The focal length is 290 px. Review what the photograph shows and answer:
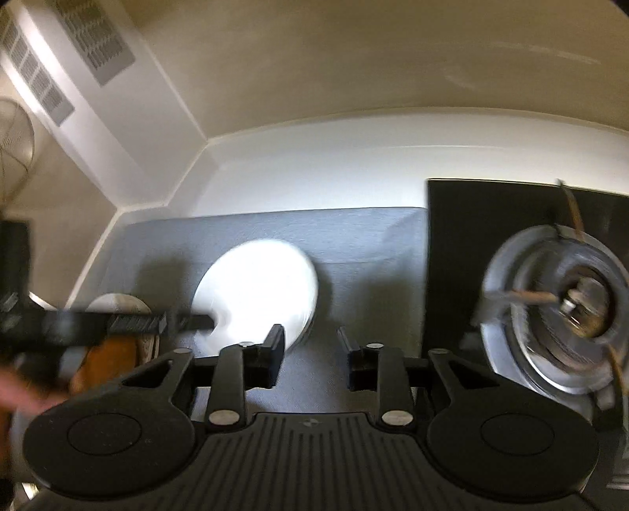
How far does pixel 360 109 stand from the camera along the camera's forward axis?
374 mm

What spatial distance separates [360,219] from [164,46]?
1.333 ft

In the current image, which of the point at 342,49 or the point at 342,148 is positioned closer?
the point at 342,49

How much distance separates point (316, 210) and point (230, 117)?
0.239 m

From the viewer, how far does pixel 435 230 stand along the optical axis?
29.9cm

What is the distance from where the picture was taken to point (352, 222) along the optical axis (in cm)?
33.6

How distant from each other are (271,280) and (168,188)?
0.278 metres

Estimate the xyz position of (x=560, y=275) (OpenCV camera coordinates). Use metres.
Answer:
(0.212, 0.009, 0.185)

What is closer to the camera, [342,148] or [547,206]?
[547,206]

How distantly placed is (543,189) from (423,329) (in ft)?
0.799

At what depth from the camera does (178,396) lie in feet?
0.212

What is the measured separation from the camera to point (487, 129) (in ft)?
1.045

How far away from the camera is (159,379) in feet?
0.244

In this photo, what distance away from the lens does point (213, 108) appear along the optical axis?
1.384 feet

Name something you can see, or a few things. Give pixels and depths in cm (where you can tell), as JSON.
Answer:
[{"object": "white counter ledge", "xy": [354, 168], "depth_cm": 39.4}, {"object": "bowl", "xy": [259, 291], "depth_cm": 28.6}, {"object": "vented white panel", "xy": [83, 49]}, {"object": "round burner", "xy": [550, 307], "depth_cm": 17.8}]

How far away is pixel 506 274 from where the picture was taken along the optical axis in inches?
9.51

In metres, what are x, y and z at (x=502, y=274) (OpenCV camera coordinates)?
(0.184, 0.009, 0.244)
